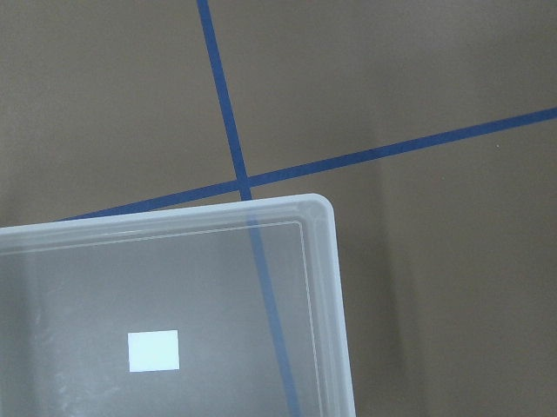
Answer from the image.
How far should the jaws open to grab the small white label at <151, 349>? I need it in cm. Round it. 4 centimetres
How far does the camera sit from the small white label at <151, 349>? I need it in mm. 365 millimetres
